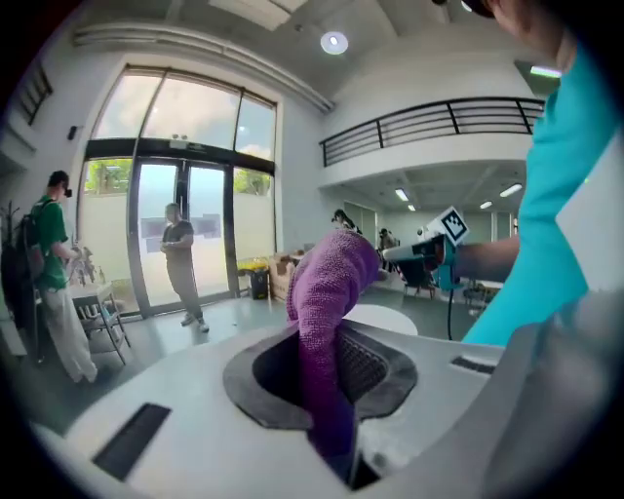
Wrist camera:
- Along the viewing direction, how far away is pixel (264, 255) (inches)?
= 114.8
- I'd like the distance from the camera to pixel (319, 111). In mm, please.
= 3207
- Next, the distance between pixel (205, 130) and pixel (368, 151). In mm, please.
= 3108
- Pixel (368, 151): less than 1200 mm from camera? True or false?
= false
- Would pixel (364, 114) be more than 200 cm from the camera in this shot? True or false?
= true
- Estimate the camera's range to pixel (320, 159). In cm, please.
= 341.4
